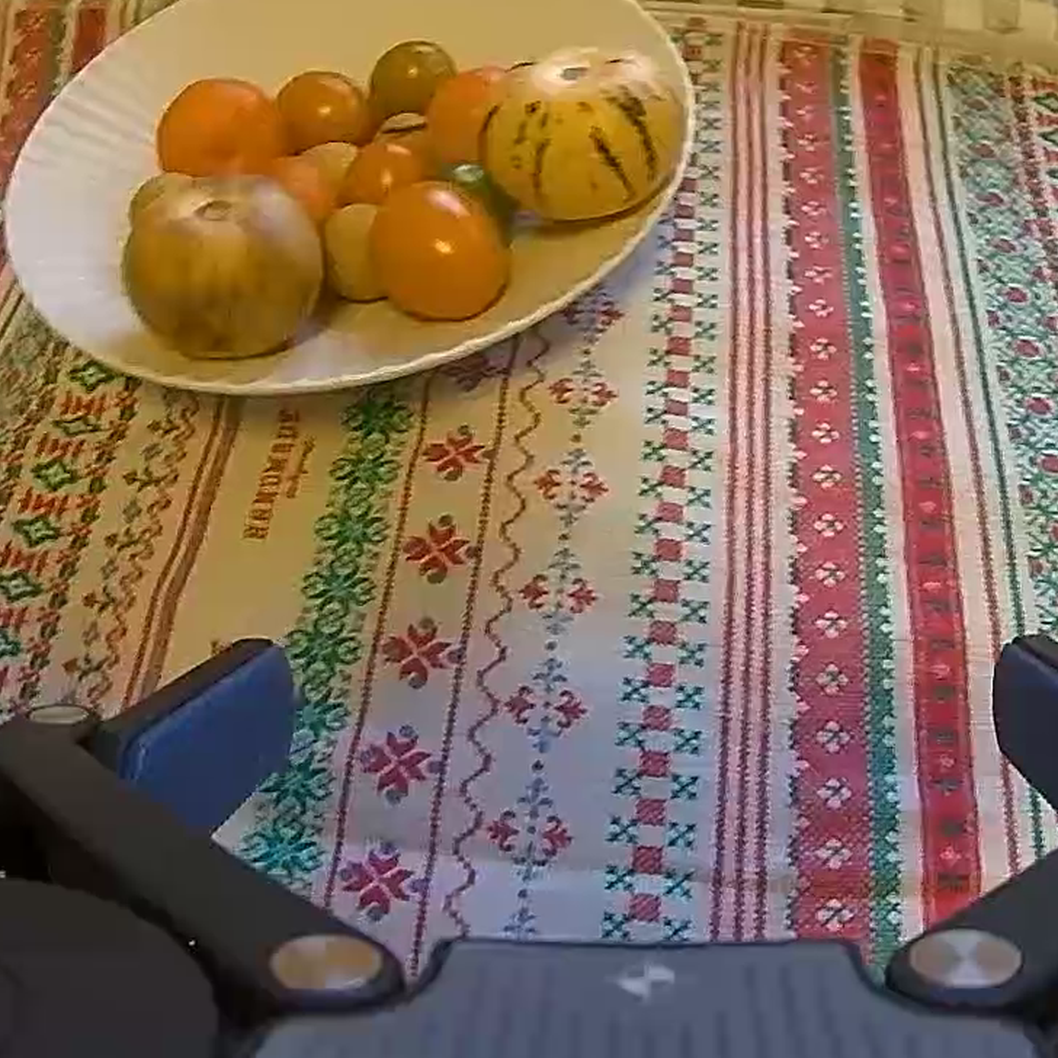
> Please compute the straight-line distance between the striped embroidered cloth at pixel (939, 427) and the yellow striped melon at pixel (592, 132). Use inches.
5.0 in
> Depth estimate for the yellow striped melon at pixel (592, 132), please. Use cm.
26.0 cm
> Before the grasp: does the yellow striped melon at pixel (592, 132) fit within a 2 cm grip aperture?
no
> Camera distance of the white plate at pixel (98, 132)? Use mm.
316 mm
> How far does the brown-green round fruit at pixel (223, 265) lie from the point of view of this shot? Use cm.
23.9 cm
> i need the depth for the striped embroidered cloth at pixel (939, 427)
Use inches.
11.7 in
